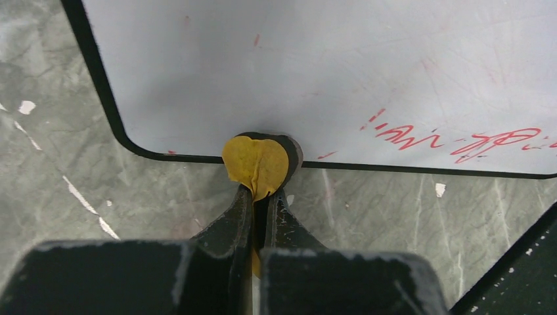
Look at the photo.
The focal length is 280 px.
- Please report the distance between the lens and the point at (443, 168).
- About 0.186 m
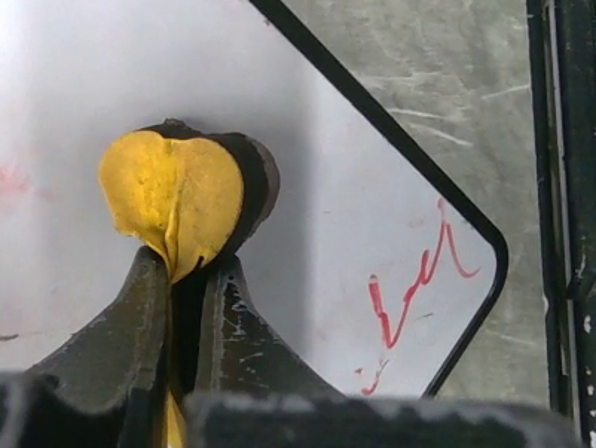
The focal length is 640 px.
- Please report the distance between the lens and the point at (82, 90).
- About 0.129 m
